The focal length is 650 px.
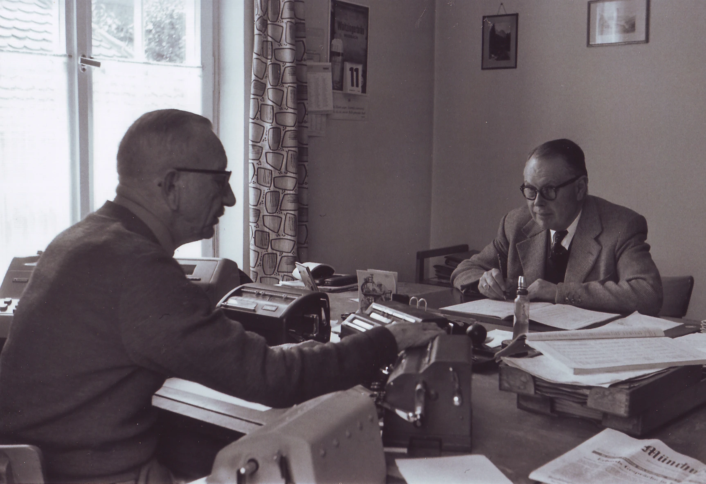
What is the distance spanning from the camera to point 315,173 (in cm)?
382

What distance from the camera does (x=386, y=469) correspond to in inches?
42.0

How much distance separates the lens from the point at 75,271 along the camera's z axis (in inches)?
45.6

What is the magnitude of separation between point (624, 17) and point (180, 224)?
127 inches

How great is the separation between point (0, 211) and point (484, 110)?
2.92 meters

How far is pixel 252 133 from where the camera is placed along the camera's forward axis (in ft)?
10.8

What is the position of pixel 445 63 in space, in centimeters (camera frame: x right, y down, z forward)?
(63, -123, 448)

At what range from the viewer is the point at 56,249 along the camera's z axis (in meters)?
1.21

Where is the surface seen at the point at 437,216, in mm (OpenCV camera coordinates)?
(597, -179, 4641)

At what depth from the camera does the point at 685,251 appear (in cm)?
359

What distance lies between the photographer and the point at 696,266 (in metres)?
3.56

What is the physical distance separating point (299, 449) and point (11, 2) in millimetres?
2591

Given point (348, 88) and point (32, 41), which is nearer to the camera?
point (32, 41)

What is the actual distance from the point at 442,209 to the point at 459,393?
355 cm

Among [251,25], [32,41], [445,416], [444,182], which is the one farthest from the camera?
[444,182]

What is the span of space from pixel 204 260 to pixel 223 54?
174 centimetres

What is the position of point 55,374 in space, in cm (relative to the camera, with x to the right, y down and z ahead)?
(-52, 23, 115)

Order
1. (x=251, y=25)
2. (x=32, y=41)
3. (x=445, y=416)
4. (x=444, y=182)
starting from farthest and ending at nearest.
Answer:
(x=444, y=182) → (x=251, y=25) → (x=32, y=41) → (x=445, y=416)

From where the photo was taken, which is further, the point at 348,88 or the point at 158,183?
the point at 348,88

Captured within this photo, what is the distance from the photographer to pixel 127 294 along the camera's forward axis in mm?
1119

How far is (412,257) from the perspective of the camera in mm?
4535

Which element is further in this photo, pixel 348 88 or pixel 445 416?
pixel 348 88

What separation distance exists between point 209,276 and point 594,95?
9.04 ft
